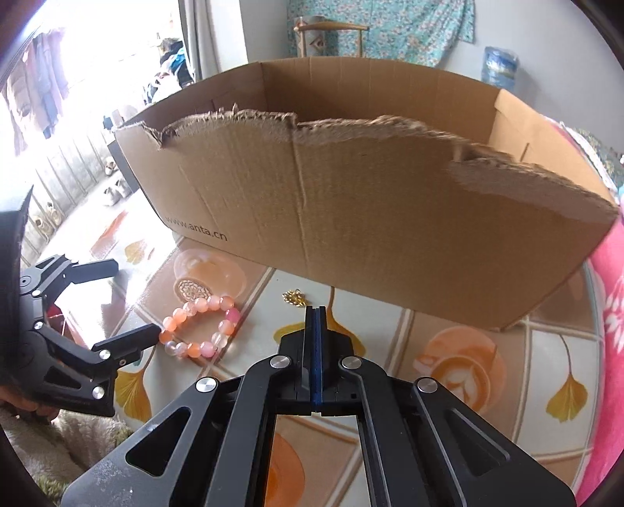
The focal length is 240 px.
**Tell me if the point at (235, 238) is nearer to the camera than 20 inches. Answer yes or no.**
yes

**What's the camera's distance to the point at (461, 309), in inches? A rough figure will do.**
about 5 inches

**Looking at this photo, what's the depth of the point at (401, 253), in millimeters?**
about 113 millimeters

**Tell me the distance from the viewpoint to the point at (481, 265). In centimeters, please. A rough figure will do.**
about 10 centimeters

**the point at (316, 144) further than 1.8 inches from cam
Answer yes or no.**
yes

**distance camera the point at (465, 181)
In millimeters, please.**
about 67 millimeters

